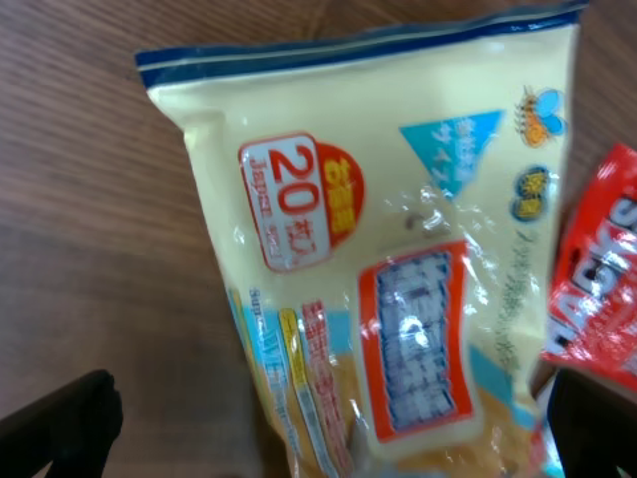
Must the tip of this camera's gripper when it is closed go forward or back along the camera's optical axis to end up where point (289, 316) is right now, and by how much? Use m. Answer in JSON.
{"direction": "forward", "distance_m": 0.046}

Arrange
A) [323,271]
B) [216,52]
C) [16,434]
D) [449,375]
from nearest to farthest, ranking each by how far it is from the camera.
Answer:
[16,434] < [216,52] < [323,271] < [449,375]

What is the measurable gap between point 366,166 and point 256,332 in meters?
0.064

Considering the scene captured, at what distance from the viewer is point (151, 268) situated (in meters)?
0.147

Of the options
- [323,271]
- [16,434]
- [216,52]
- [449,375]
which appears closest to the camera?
[16,434]

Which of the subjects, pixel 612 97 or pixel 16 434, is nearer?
pixel 16 434

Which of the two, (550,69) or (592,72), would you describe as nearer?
(550,69)

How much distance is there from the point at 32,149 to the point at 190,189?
44 millimetres

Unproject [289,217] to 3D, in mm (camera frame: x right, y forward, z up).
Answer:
(-8, 126, 6)

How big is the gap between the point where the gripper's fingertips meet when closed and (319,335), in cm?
5.1

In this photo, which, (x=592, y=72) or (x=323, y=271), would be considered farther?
(x=592, y=72)

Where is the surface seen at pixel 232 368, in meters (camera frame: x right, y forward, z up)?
(-0.034, 0.172, -0.051)

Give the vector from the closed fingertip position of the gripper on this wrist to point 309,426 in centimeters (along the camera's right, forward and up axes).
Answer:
(-0.6, 6.2, -3.5)

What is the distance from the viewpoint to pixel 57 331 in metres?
0.143

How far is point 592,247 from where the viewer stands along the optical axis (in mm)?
207

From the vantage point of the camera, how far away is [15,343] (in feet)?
0.460

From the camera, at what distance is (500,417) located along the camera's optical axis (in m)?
0.179

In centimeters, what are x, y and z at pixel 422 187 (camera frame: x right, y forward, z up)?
(3.3, 13.3, 1.6)

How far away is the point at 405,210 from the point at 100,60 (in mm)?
98

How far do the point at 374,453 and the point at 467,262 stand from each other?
0.084m

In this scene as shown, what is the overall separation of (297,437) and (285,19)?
0.471 feet

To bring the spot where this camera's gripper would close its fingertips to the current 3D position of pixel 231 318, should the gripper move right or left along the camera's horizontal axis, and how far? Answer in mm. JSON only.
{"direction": "left", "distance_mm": 36}

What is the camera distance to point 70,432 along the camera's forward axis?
81 mm

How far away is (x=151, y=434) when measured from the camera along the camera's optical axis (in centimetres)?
17.0

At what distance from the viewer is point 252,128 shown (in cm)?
11.7

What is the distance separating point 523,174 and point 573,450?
83 mm

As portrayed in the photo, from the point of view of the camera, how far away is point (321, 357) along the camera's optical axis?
15.0cm
